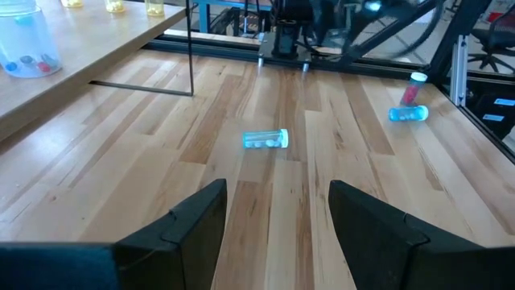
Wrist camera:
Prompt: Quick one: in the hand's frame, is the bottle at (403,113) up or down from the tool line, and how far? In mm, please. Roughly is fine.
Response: Down by 44 mm

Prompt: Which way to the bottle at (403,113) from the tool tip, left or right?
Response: Right

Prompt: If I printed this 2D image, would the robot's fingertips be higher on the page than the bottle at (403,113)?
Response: No

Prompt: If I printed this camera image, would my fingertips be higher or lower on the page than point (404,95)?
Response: Lower

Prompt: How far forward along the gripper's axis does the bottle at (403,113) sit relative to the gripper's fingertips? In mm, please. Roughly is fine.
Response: 355 mm

